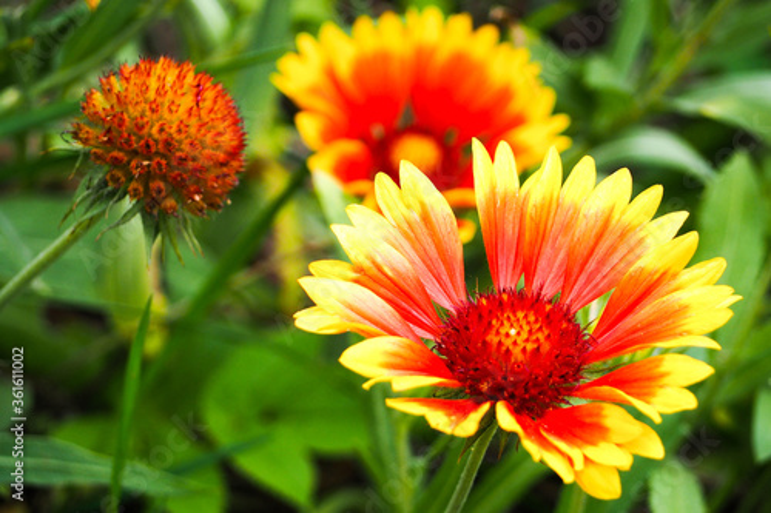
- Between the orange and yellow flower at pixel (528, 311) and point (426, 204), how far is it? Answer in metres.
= 0.024
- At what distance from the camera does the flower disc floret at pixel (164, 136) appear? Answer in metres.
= 0.203
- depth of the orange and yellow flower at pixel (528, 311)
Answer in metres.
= 0.211
